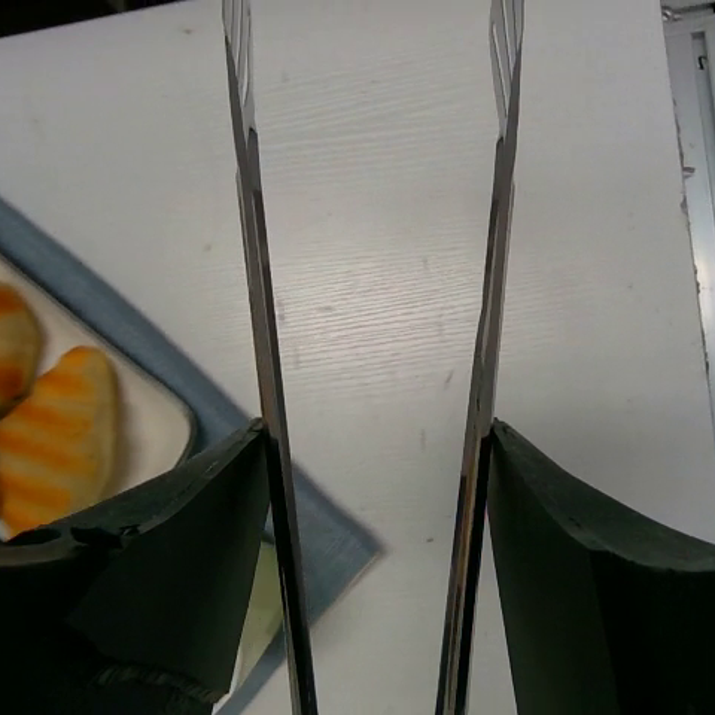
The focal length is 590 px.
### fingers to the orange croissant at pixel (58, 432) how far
306mm

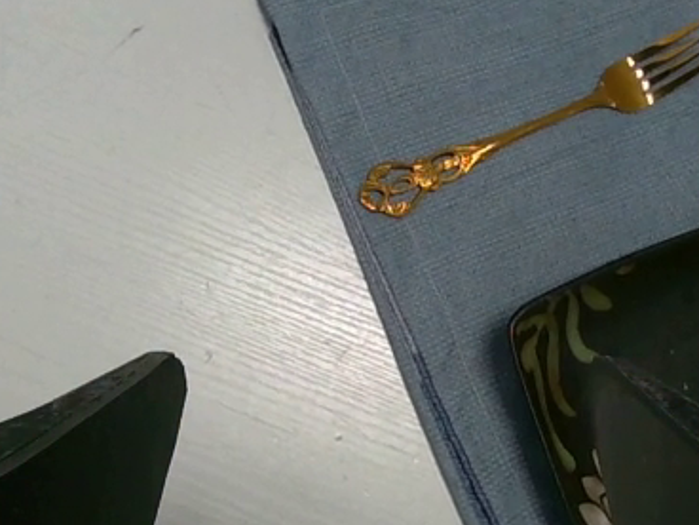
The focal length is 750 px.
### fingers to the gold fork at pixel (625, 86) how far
279mm

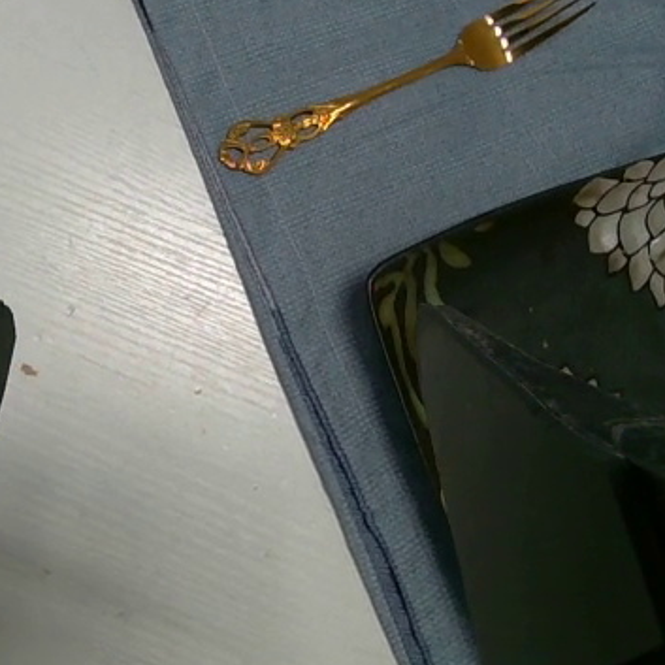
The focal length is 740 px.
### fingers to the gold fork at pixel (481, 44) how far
282mm

